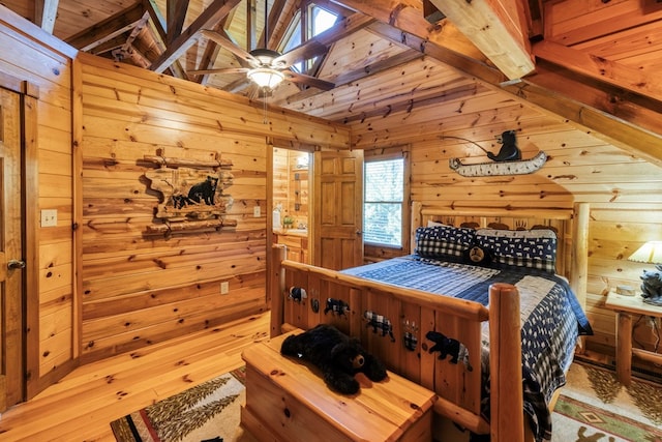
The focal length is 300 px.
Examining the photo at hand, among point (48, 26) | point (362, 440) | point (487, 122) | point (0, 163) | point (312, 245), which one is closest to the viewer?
point (362, 440)

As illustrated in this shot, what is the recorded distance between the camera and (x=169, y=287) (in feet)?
9.72

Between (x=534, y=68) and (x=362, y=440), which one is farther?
(x=534, y=68)

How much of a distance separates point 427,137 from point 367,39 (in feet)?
5.11

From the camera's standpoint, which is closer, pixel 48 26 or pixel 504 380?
pixel 504 380

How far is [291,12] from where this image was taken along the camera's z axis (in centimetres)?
449

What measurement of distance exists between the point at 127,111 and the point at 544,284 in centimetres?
372

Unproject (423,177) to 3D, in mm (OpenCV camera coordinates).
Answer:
(1188, -557, 3865)

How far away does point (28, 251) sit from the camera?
2002mm

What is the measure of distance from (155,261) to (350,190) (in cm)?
245

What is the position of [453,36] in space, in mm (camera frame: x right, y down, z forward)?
(685, -1029, 1683)

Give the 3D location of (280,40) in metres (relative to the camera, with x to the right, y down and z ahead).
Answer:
(-0.77, -2.77, 4.63)

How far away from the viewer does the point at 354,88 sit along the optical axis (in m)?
4.30

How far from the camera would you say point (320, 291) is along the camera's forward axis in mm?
1980

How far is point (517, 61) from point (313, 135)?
308 cm

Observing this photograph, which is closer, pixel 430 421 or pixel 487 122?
pixel 430 421

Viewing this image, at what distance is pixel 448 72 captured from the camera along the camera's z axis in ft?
11.4

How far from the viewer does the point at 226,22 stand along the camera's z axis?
3.94 metres

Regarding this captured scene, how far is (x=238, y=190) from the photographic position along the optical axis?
3408 millimetres

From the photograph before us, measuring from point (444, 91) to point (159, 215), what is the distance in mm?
3425

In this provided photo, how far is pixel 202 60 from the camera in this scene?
4.66 meters

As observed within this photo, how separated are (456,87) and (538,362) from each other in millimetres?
3069

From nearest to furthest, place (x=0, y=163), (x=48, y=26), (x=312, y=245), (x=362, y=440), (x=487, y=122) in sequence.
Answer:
(x=362, y=440), (x=0, y=163), (x=48, y=26), (x=487, y=122), (x=312, y=245)
